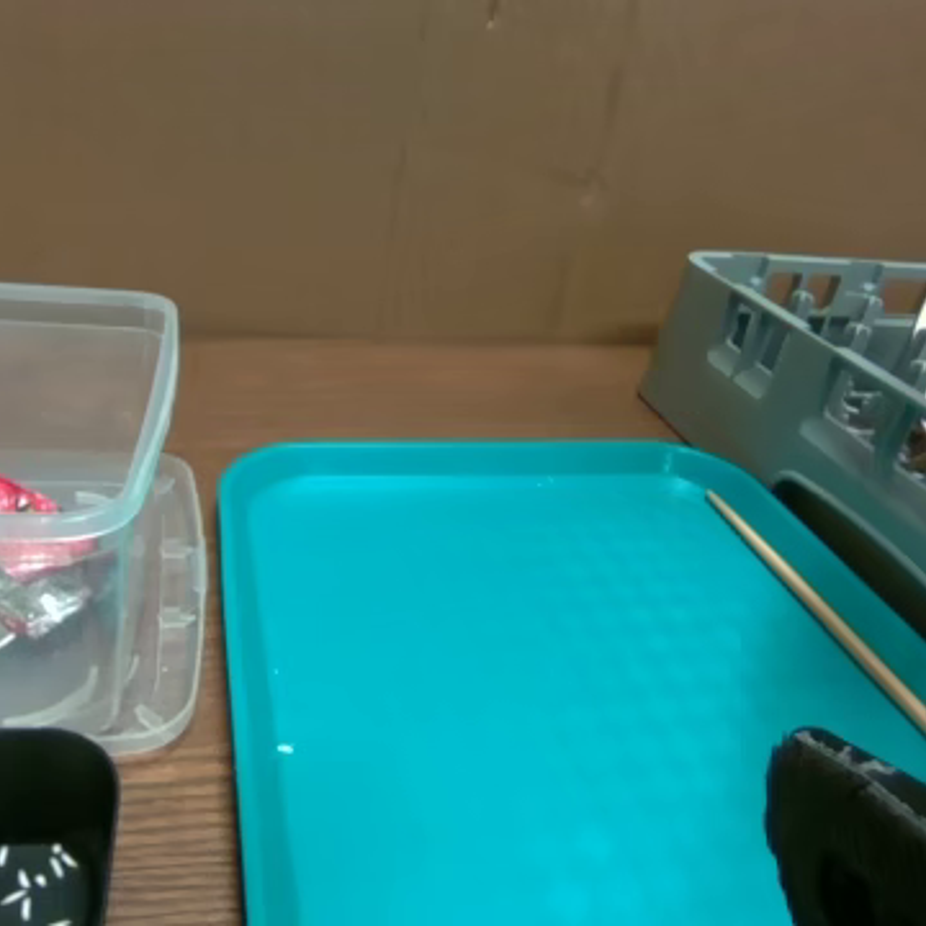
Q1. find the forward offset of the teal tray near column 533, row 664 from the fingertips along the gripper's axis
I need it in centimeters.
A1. Around 20.5 centimeters

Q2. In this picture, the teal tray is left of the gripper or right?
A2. Right

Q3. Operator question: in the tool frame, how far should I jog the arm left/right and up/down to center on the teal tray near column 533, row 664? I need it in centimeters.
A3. Right 6.6 centimeters, down 15.5 centimeters

